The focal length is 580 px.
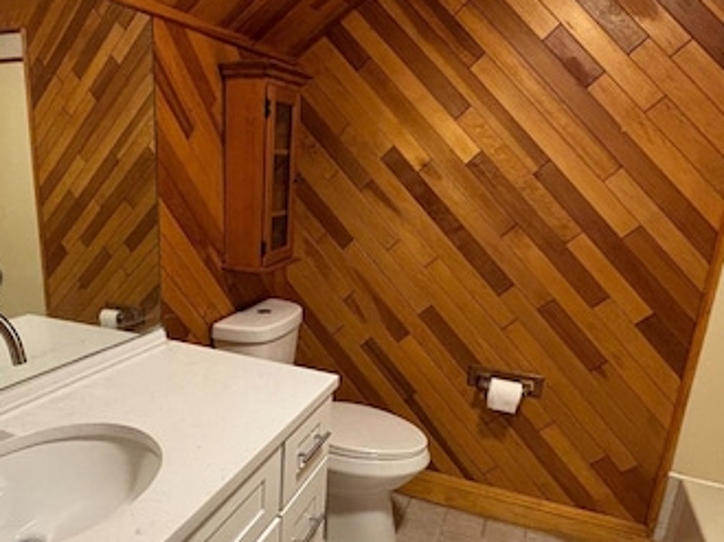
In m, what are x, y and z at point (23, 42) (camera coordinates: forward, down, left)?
(1.20, -0.49, 0.73)

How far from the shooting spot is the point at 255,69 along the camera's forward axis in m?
1.83

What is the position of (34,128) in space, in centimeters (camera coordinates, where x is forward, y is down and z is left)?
(127, -33, 76)

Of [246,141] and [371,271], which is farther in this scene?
[371,271]

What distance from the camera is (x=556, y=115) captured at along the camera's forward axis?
6.88 ft

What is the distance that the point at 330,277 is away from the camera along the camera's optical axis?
7.89ft

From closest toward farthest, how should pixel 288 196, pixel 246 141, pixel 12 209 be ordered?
1. pixel 12 209
2. pixel 246 141
3. pixel 288 196

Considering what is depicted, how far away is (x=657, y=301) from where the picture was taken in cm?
211

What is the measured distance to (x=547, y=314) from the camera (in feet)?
7.22

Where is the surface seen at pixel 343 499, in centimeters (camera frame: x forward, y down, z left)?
(198, 80, 8)

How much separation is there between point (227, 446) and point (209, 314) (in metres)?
0.92

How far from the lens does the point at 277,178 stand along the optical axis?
211 centimetres

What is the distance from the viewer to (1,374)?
1148mm

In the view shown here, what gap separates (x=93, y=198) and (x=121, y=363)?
441 mm

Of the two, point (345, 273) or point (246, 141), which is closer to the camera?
point (246, 141)

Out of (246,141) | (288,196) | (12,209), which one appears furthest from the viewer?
(288,196)

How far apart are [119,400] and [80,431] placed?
5.5 inches

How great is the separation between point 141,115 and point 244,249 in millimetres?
570

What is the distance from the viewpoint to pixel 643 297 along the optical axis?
2119 mm

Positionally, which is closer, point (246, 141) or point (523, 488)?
point (246, 141)

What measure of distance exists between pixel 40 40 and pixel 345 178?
1269 millimetres

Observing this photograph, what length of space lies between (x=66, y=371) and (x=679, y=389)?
196 centimetres

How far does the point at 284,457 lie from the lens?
121 centimetres
